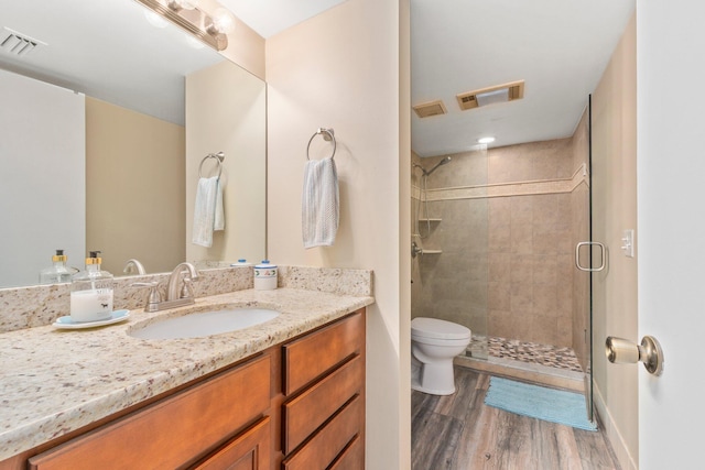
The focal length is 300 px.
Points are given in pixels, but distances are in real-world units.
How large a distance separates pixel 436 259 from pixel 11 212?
2.92 metres

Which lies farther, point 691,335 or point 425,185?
point 425,185

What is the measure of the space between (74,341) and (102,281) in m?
0.32

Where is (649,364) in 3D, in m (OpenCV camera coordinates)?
(0.48, 0.21, 0.49)

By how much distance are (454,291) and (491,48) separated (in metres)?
2.10

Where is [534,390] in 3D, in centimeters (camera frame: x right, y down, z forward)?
(138, 118, 227)

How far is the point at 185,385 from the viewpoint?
620 mm

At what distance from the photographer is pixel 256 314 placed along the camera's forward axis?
1205mm

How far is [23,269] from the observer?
0.87 meters

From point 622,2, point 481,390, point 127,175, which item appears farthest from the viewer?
point 481,390

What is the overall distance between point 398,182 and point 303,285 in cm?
68

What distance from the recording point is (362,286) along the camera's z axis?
4.26ft

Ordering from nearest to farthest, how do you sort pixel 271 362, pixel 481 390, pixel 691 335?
pixel 691 335
pixel 271 362
pixel 481 390

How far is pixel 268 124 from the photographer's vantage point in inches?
65.3

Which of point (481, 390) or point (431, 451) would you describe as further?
point (481, 390)

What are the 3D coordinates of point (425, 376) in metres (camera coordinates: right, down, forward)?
(0.56, 1.08, 2.28)

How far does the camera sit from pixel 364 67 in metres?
1.34

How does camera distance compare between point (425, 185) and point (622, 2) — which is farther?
point (425, 185)

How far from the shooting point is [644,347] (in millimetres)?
503

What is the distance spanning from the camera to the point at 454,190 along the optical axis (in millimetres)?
3014

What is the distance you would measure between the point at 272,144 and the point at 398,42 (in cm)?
80

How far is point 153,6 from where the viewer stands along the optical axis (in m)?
1.19

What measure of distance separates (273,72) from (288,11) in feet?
0.96
